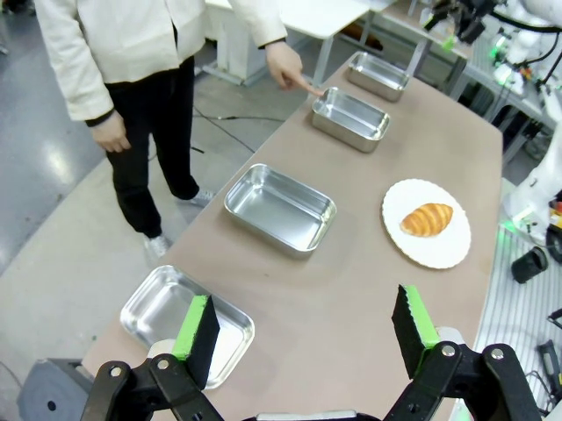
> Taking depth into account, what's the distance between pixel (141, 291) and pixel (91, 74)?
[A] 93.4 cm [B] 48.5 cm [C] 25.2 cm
B
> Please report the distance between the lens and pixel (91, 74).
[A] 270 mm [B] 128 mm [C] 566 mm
C
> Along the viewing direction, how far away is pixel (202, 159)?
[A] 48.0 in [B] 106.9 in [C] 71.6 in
C
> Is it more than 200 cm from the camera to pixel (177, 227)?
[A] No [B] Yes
A
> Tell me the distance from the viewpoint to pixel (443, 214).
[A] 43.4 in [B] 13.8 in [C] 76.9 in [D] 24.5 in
D
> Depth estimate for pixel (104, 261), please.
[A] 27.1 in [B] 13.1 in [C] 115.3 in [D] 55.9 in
D
